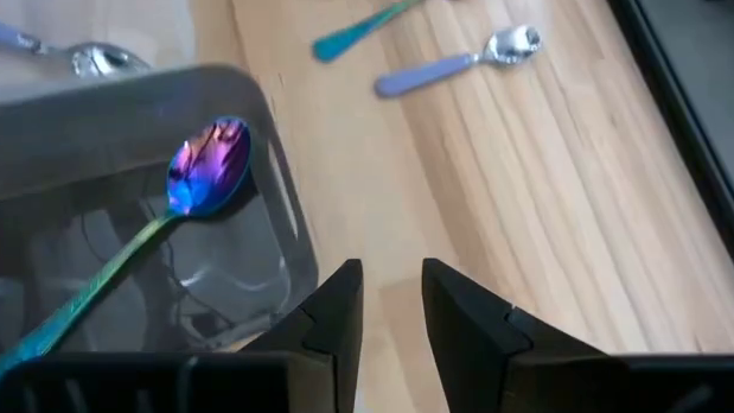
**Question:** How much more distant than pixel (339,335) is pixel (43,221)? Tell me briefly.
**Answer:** Something like 163 millimeters.

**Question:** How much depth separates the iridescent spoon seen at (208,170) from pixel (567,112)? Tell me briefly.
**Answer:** Around 141 millimeters, I think.

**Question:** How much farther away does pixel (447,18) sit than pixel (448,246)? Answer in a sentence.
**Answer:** Pixel (447,18) sits 59 millimeters further back.

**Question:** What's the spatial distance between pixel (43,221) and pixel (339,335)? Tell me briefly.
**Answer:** About 251 millimeters, straight-line.

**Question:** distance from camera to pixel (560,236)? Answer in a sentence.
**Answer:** That's 324 millimeters.

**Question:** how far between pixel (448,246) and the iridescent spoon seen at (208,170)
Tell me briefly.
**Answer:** 178 millimeters

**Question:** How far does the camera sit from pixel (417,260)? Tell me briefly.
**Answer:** Roughly 285 millimeters from the viewpoint.

